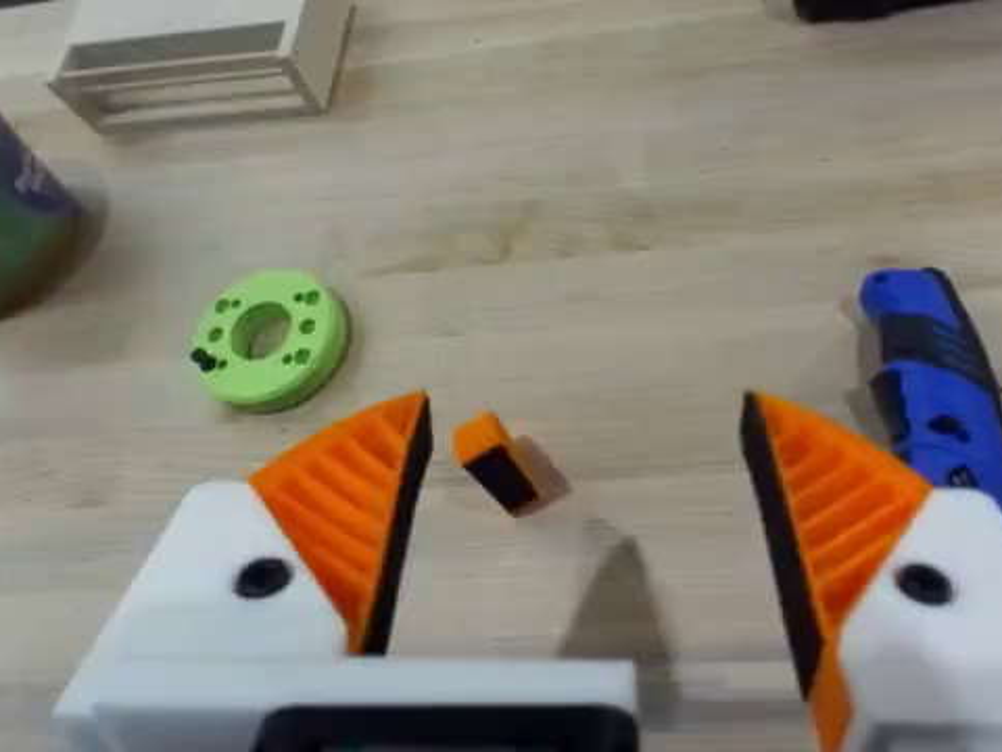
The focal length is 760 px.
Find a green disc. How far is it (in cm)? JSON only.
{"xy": [270, 335], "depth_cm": 46.1}
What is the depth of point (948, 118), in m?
0.451
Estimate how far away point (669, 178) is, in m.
0.466
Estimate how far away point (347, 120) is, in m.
0.532
